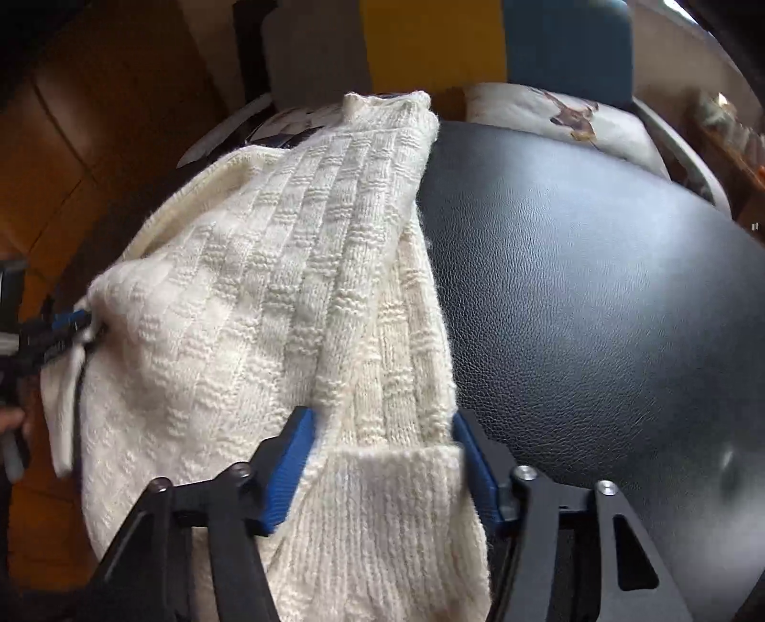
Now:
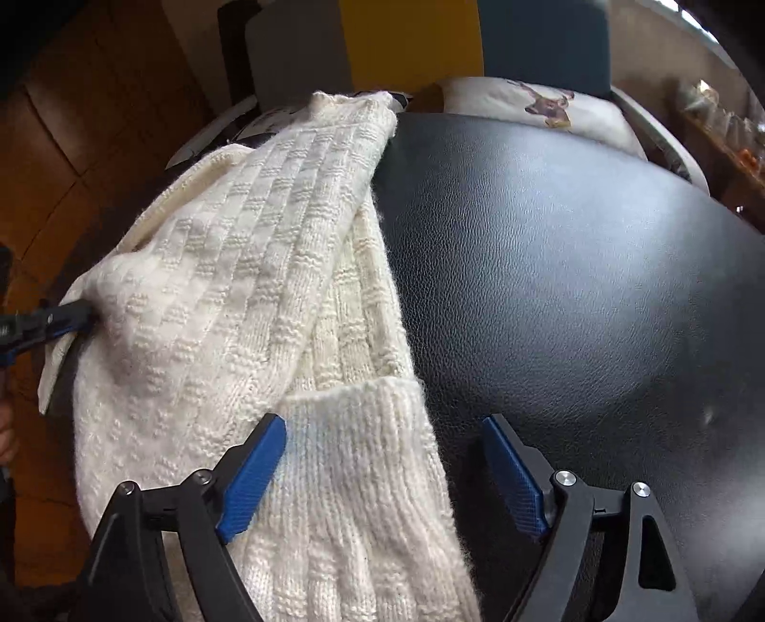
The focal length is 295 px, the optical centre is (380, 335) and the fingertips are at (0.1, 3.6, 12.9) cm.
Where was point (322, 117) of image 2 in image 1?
[357, 120]
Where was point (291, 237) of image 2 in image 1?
[331, 269]
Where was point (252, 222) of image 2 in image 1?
[282, 239]
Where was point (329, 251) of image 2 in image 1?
[373, 286]
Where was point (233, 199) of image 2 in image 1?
[260, 209]
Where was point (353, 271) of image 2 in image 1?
[400, 308]
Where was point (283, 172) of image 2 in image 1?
[316, 182]
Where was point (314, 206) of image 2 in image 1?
[357, 230]
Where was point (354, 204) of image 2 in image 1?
[400, 226]
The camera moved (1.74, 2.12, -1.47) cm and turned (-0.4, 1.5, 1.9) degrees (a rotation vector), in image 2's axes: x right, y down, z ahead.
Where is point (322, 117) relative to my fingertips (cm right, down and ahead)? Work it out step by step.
Match in image 1: (357, 120)
Lens distortion: too large to triangulate
Estimated depth ≈ 19.5 cm
Right of the camera ≈ -4.9 cm
Down from the camera ≈ -18.4 cm
From the fingertips = (right, down, depth) - fingertips = (-4.9, -18.4, 19.5) - (0.1, 3.6, 12.9) = (-5.0, -22.0, 6.6) cm
Between the fingers? no
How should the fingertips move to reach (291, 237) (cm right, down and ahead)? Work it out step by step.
Match in image 1: (331, 269)
Lens distortion: too large to triangulate
Estimated depth ≈ 13.7 cm
Right of the camera ≈ -4.4 cm
Down from the camera ≈ -4.9 cm
From the fingertips = (right, down, depth) - fingertips = (-4.4, -4.9, 13.7) - (0.1, 3.6, 12.9) = (-4.5, -8.5, 0.8) cm
Between the fingers? no
